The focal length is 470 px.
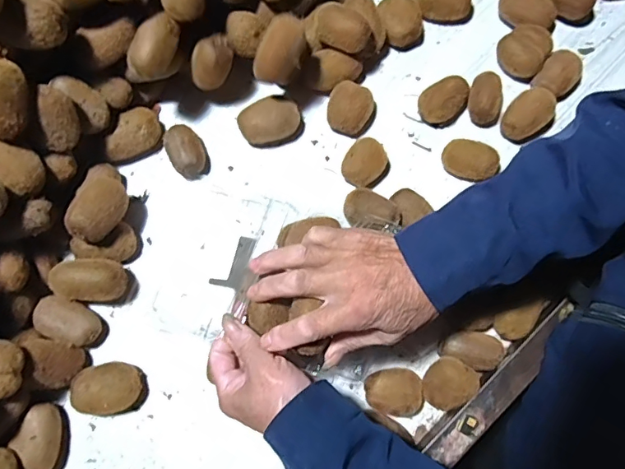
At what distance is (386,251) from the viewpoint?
0.388m

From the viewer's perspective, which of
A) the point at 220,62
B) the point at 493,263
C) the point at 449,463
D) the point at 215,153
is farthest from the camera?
the point at 215,153

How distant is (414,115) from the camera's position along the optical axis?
56.7 cm

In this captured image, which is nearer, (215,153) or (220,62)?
(220,62)

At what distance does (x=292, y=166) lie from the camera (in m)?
0.552

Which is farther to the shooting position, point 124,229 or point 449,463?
point 124,229

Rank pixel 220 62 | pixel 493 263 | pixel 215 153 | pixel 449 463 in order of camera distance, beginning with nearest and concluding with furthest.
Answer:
pixel 493 263 → pixel 449 463 → pixel 220 62 → pixel 215 153

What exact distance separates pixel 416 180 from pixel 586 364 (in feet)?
0.956

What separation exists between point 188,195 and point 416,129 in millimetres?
278

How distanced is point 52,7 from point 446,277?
0.418 metres

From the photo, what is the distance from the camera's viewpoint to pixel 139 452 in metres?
0.479

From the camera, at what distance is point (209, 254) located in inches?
20.46

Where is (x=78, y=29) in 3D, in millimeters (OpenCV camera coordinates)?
(-236, -207, 471)

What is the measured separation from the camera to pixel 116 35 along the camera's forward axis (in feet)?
1.570

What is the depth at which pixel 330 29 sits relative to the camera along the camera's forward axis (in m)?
0.528

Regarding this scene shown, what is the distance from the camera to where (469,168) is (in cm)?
52.6

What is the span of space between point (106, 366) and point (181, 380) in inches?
3.04

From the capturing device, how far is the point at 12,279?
45.7 cm

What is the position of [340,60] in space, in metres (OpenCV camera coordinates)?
(0.032, -0.199, 0.544)

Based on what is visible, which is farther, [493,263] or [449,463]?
[449,463]

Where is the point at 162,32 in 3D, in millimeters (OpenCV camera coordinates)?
(-149, -200, 465)

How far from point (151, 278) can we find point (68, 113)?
189mm

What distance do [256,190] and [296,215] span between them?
0.056 meters
